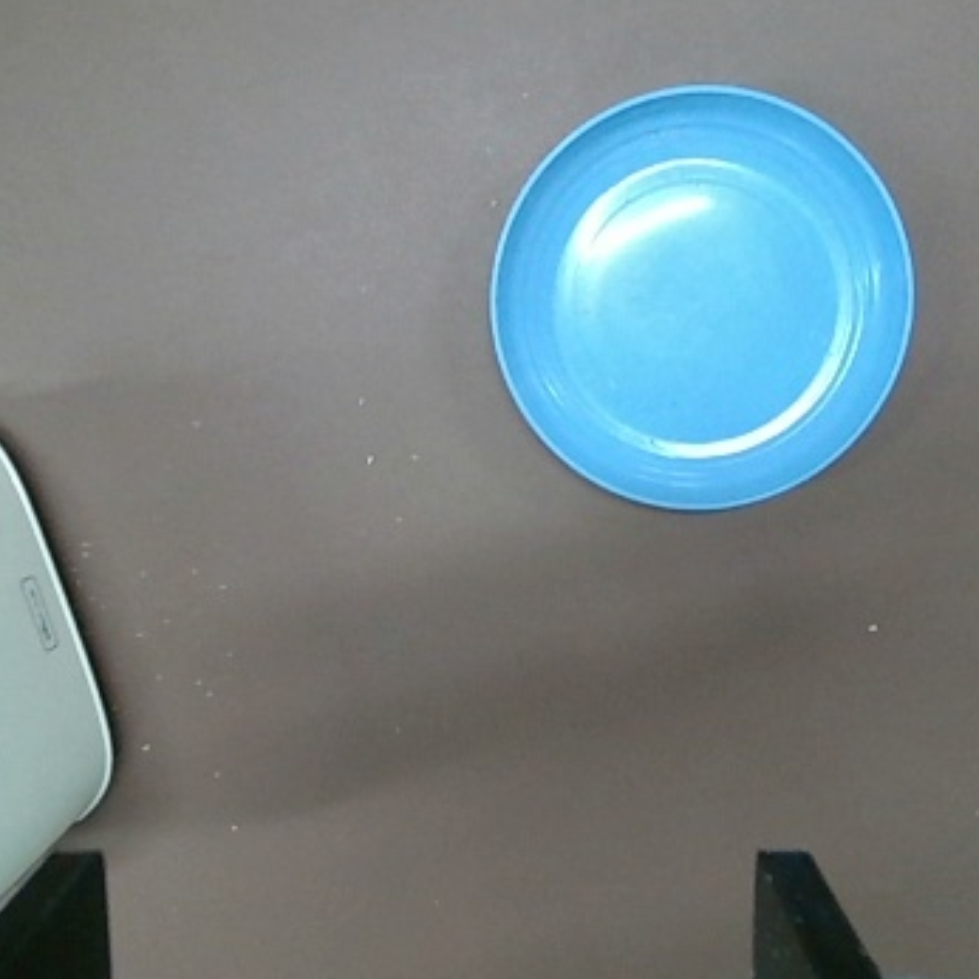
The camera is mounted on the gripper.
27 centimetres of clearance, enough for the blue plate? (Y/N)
Y
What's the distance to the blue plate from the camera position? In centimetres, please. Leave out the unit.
53.4
